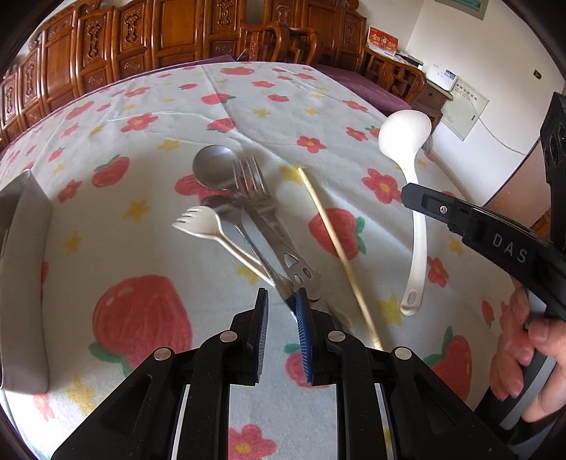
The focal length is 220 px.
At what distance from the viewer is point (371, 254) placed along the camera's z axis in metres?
0.170

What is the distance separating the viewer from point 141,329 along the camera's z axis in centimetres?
10.9

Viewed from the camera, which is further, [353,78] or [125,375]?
[353,78]

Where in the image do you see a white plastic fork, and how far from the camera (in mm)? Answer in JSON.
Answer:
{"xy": [198, 223], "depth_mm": 139}

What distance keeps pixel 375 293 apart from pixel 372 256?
1.27 inches

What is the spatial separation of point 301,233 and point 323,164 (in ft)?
0.318

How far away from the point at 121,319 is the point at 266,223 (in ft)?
0.424

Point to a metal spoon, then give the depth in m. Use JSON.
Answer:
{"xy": [214, 172], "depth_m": 0.177}

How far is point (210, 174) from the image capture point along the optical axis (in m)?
0.176

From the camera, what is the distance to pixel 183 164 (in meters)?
0.188

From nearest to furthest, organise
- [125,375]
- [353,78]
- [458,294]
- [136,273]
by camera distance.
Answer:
[125,375], [136,273], [458,294], [353,78]

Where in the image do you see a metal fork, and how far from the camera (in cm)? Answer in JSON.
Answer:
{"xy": [253, 180], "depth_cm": 18.6}

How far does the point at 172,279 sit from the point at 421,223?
0.180 metres

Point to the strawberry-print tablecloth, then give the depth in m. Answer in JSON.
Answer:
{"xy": [149, 226], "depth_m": 0.148}

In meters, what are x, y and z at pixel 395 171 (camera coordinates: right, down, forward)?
(0.148, -0.090, 0.247)

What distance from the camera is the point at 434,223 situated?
211 mm

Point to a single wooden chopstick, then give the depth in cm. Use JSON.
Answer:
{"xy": [338, 247], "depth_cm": 16.5}

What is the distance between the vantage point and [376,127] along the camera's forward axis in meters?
0.316

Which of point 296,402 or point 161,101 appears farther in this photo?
point 161,101

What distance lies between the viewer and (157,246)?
0.141m

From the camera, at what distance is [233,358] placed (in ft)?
0.230

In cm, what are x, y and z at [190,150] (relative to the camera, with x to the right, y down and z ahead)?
(-9.7, -9.5, 20.1)
